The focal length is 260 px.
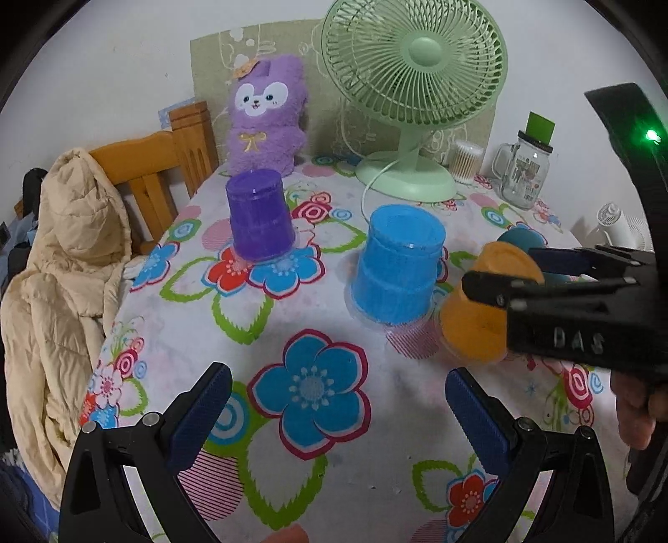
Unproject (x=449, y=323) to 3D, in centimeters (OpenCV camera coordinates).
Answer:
(8.8, 2.5, 18.6)

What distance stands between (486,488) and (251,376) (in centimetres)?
19.3

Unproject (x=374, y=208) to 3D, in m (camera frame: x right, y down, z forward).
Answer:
(0.051, -0.111, 0.327)

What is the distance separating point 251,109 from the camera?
30.7 cm

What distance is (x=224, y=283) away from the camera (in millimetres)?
233

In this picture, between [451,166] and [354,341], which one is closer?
[354,341]

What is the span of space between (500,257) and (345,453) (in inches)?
6.50

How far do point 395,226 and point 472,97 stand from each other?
22.6 cm

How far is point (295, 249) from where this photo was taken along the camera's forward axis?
0.876ft

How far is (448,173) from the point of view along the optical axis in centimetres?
38.5

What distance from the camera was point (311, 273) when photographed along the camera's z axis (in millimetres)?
245

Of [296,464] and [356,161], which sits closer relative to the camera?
[296,464]

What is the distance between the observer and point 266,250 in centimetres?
23.8

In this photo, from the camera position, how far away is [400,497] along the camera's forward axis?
0.395ft

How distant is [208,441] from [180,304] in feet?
0.435

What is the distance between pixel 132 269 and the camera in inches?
17.55

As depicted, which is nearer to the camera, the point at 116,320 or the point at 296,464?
the point at 296,464

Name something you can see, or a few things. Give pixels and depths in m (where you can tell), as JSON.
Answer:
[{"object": "blue cup", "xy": [397, 267], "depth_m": 0.163}, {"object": "beige coat", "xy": [54, 293]}]
